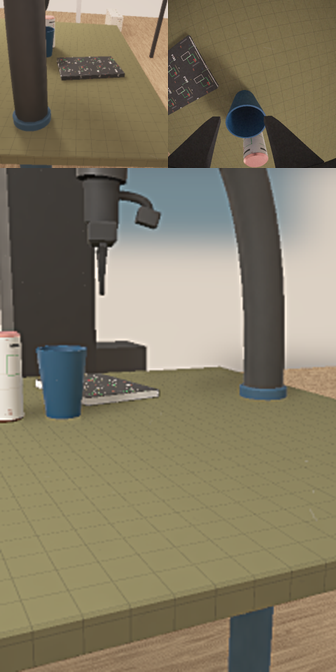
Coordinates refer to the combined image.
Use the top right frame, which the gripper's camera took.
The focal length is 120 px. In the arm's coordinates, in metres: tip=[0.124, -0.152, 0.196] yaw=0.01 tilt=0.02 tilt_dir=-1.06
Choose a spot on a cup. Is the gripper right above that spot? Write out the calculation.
Cup: at (245, 116)
Where the gripper would land: (241, 76)
Offset right in the image: about 0.009 m
Offset up in the image: about -0.091 m
Image right, in the arm's axes = (cos(yaw), sin(yaw)) = (cos(0.01), sin(0.01)) = (1.000, 0.010)
Image up, in the arm's axes = (-sin(yaw), cos(yaw)) = (-0.010, 1.000)
Move = offset right * image right + offset up * image up = 0.009 * (1.000, 0.010) + (-0.091) * (-0.010, 1.000) = (0.010, -0.091) m
Goal = tip + move = (0.124, -0.152) + (0.010, -0.091) = (0.134, -0.243) m
Distance to move = sqrt(0.010^2 + (-0.091)^2) = 0.092 m
Lined up (within 0.02 m)? 0.092 >= 0.02, so no
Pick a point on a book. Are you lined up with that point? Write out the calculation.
Book: at (178, 78)
Where the gripper would land: (241, 76)
Offset right in the image: about -0.165 m
Offset up in the image: about 0.004 m
Image right, in the arm's axes = (cos(yaw), sin(yaw)) = (cos(0.01), sin(0.01)) = (1.000, 0.010)
Image up, in the arm's axes = (-sin(yaw), cos(yaw)) = (-0.010, 1.000)
Move = offset right * image right + offset up * image up = -0.165 * (1.000, 0.010) + 0.004 * (-0.010, 1.000) = (-0.165, 0.002) m
Goal = tip + move = (0.124, -0.152) + (-0.165, 0.002) = (-0.041, -0.150) m
Distance to move = sqrt((-0.165)^2 + 0.002^2) = 0.165 m
Lined up (within 0.02 m)? 0.165 >= 0.02, so no
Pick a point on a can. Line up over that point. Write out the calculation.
Can: at (254, 151)
Where the gripper would land: (241, 76)
Offset right in the image: about 0.025 m
Offset up in the image: about -0.124 m
Image right, in the arm's axes = (cos(yaw), sin(yaw)) = (cos(0.01), sin(0.01)) = (1.000, 0.010)
Image up, in the arm's axes = (-sin(yaw), cos(yaw)) = (-0.010, 1.000)
Move = offset right * image right + offset up * image up = 0.025 * (1.000, 0.010) + (-0.124) * (-0.010, 1.000) = (0.026, -0.124) m
Goal = tip + move = (0.124, -0.152) + (0.026, -0.124) = (0.150, -0.276) m
Distance to move = sqrt(0.026^2 + (-0.124)^2) = 0.127 m
Lined up before the move (within 0.02 m)? 0.127 >= 0.02, so no
